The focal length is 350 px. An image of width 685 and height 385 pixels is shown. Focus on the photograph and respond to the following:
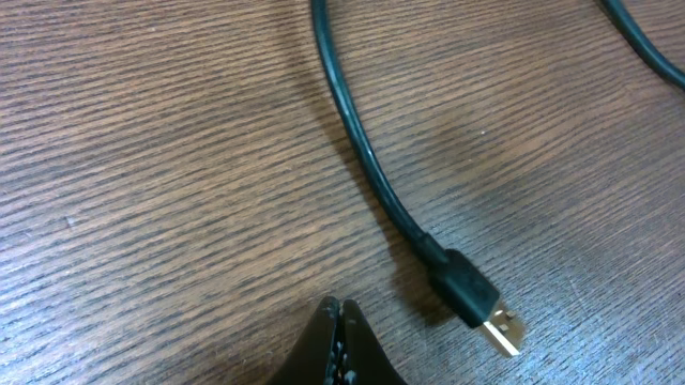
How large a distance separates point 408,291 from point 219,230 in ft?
0.194

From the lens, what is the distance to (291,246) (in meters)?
0.100

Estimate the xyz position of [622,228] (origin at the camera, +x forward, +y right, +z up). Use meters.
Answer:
(0.141, 0.114, -0.014)

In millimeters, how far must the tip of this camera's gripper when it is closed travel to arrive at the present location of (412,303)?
26

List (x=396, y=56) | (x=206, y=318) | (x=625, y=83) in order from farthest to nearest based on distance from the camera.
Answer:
1. (x=625, y=83)
2. (x=396, y=56)
3. (x=206, y=318)

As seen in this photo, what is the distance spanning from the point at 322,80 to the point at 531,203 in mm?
88

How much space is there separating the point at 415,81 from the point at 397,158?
0.030 m

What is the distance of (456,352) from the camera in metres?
0.109

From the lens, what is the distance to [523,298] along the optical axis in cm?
12.0

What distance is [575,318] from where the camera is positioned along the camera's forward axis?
125mm

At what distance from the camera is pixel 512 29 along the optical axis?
14.3 centimetres

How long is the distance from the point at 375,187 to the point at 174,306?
0.065m

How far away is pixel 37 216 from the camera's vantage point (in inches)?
3.29

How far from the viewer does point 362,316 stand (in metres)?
0.081

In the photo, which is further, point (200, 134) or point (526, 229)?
point (526, 229)

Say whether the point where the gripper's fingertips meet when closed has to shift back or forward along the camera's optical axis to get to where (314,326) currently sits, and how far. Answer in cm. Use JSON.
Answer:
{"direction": "back", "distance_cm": 2.1}

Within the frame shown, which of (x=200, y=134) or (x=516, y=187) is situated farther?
(x=516, y=187)

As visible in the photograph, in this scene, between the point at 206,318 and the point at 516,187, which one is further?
the point at 516,187

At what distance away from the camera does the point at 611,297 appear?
0.433ft

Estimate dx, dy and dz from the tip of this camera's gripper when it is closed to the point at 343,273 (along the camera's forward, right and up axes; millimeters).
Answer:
(8, 1, 10)

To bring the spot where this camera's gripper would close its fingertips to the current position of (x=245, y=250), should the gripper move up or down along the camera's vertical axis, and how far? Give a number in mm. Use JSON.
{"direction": "up", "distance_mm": 18}

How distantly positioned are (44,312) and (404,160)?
0.344ft

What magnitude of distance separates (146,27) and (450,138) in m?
0.102

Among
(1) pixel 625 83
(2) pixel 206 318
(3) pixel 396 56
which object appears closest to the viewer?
(2) pixel 206 318

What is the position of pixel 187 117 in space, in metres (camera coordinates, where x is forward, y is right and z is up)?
(0.098, -0.044, 0.022)

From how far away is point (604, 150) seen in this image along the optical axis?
146 millimetres

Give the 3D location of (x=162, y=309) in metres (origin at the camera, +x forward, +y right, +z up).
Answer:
(0.088, -0.046, -0.030)
